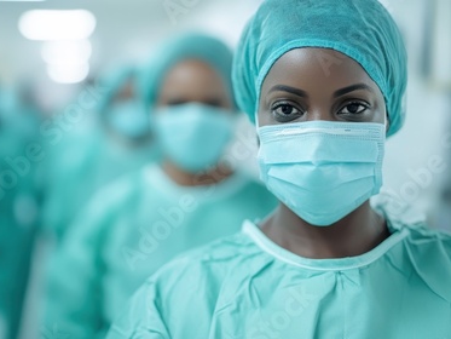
In the real scene, the teal surgical mask at x=322, y=166 and the teal surgical cap at x=184, y=53 are separated by 0.5 m, point to point.
Point x=185, y=122 and point x=192, y=235 sit about 0.2 m from each other.
By my estimate, the teal surgical cap at x=184, y=53 is 1.6 m from the camera.
The z-distance from the camera to the teal surgical mask at x=322, y=166 is 1.2 m.
The photo places point x=300, y=29 at a depth of 1.2 m.
Point x=185, y=122 is at a depth of 1.6 m.
Point x=67, y=92 sits 1.7 m from the camera.
From the viewpoint of this photo, point x=192, y=235 is 1.6 m away.
